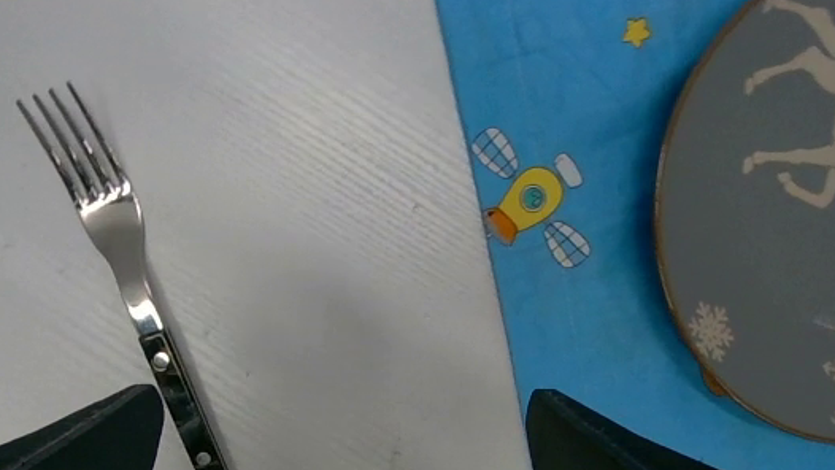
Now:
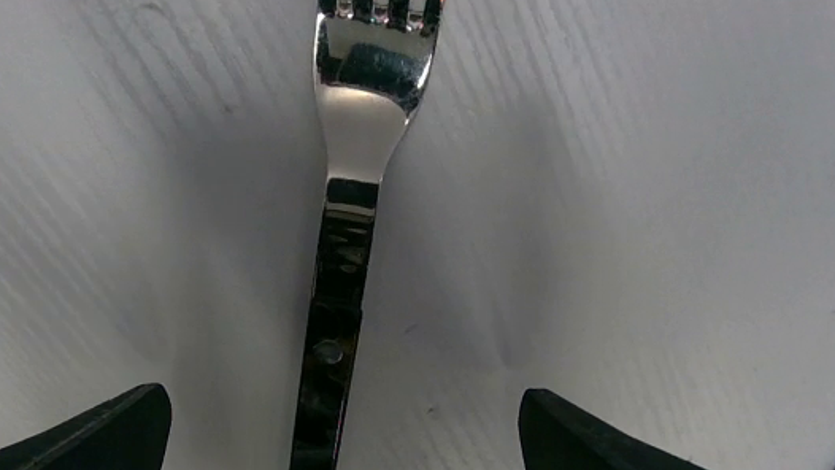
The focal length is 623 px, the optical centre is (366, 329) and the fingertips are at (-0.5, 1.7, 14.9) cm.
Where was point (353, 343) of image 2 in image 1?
[172, 350]
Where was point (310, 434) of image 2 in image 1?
[179, 414]
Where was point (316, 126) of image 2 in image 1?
[107, 275]
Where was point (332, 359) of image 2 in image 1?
[165, 364]
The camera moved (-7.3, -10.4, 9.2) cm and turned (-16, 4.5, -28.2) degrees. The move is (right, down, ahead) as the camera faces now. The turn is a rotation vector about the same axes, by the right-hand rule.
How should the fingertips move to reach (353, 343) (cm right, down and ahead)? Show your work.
In image 1: (172, 350)
Lens distortion: small
Without the rotation = (172, 350) rotated by (16, -4.5, 28.2) degrees = (165, 62)
Shift in y = 62 - 343 = -281 px
Pixels from centre = 62 - 329 = -267 px
Depth = (focal length * move down - pixels from centre * move ahead) / shift = (623 * (-10.4) - (-267) * 9.2) / (-281) = (-6479.2 - (-2456.4)) / (-281) = -4022.8 / (-281) = 14.3 cm
Right of the camera = (x - centre x) * depth / focal length = (353 - 366) * 14.3 / 623 = -0.3 cm
Down from the camera = (y - centre y) * depth / focal length = (343 - 329) * 14.3 / 623 = 0.3 cm
Offset = (right, down, depth) - fingertips = (-0.3, 0.3, 14.3) - (-0.5, 1.7, 14.9) = (0.2, -1.4, -0.6) cm
Between the fingers? maybe
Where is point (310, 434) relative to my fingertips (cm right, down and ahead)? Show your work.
In image 1: (179, 414)
Lens distortion: small
Without the rotation = (179, 414) rotated by (16, -4.5, 28.2) degrees = (145, 129)
Shift in y = 129 - 434 = -305 px
Pixels from centre = 129 - 329 = -200 px
Depth = (focal length * move down - pixels from centre * move ahead) / shift = (623 * (-10.4) - (-200) * 9.2) / (-305) = (-6479.2 - (-1840)) / (-305) = -4639.2 / (-305) = 15.2 cm
Right of the camera = (x - centre x) * depth / focal length = (310 - 366) * 15.2 / 623 = -1.4 cm
Down from the camera = (y - centre y) * depth / focal length = (434 - 329) * 15.2 / 623 = 2.6 cm
Offset = (right, down, depth) - fingertips = (-1.4, 2.6, 15.2) - (-0.5, 1.7, 14.9) = (-0.9, 0.9, 0.3) cm
Between the fingers? yes
